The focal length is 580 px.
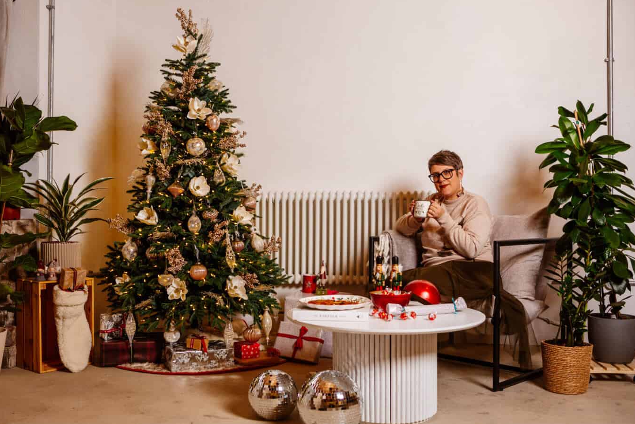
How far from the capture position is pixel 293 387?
252cm

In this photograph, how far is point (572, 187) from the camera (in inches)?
127

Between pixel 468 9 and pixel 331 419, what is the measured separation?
317 centimetres

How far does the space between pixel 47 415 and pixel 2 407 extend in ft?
0.89

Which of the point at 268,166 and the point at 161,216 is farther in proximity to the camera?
the point at 268,166

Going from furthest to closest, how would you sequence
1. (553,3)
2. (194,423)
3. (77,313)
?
1. (553,3)
2. (77,313)
3. (194,423)

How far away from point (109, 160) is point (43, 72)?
0.92 meters

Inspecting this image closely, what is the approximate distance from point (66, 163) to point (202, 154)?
114 centimetres

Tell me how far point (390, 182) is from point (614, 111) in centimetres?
158

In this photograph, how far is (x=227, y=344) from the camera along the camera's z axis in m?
3.42

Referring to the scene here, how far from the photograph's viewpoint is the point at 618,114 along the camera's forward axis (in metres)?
3.97

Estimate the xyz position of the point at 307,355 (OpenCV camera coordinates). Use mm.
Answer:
(-58, 854, 3476)

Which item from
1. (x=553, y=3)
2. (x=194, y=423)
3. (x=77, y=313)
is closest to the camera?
(x=194, y=423)

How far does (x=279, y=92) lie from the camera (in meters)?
4.45

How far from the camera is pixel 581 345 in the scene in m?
3.03

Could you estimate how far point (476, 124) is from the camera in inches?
164

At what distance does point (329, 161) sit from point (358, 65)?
2.46ft

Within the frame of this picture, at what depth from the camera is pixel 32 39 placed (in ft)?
12.4

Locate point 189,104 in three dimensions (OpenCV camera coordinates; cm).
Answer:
(-77, -64, 346)

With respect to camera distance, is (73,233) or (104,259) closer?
(73,233)

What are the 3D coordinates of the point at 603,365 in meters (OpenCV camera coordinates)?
(1.57, 0.84, 3.22)

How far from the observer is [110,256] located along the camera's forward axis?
3552mm

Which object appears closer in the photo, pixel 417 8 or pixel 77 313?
pixel 77 313
